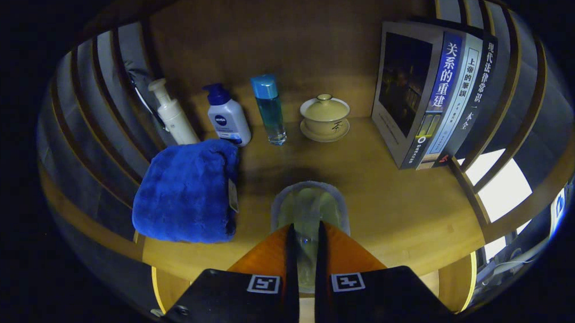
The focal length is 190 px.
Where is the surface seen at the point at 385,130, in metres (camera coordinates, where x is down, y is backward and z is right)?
(-0.063, -0.299, 0.176)

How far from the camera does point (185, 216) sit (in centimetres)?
19.1

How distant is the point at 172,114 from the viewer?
278mm

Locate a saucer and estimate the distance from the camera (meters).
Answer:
(325, 137), 0.314 meters

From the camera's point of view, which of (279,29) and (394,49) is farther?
(279,29)

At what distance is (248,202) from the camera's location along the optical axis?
26.6 centimetres

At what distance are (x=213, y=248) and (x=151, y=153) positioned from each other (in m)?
0.221

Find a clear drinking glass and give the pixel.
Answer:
(310, 199)

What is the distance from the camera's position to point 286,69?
290 millimetres

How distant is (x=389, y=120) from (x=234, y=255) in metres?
0.338

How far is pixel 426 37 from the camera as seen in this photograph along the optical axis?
11.5cm

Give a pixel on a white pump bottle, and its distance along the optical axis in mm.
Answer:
(173, 114), 280 mm

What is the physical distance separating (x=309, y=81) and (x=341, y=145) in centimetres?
14.7

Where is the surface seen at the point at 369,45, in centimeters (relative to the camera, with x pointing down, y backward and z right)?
(-22.9, -23.6, 13.4)

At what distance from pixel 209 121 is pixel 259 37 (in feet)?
0.761

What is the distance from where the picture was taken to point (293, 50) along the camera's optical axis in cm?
25.9

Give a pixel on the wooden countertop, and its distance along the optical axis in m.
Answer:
(393, 208), 0.219 m

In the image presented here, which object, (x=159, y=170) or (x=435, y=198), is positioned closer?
(x=435, y=198)

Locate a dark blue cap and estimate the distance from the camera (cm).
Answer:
(219, 95), 26.5 cm

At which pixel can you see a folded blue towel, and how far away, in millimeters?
[188,194], 213 millimeters

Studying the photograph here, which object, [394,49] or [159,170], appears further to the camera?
[159,170]

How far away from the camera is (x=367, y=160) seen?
0.288 metres

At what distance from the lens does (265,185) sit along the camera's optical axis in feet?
0.930
